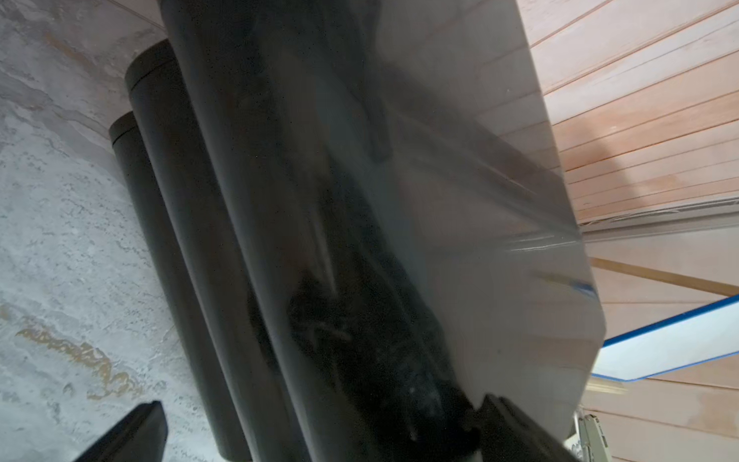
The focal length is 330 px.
**Distance of point column 703, row 336 from the lens in meters? Round it. Tell me briefly.**
Approximately 0.41 m.

**Find which of point column 351, row 56 and point column 637, row 14 lies farther from the camera. Tell me briefly.**
point column 637, row 14

**Quick one: depth of point column 175, row 218 in meters? Round it. Answer in a sentence.**
Point column 175, row 218 sits about 0.14 m away.

**Estimate depth: point column 90, row 51. Answer in meters. Round it. Tell me briefly.**
Approximately 0.19 m.

**What's the z-distance of point column 377, row 186 from the camera in meters? Round it. Answer in a sentence.**
I'd say 0.09 m.

**What's the range from the camera to point column 102, row 334 in meters? Round it. Tell me briefly.**
About 0.18 m from the camera.

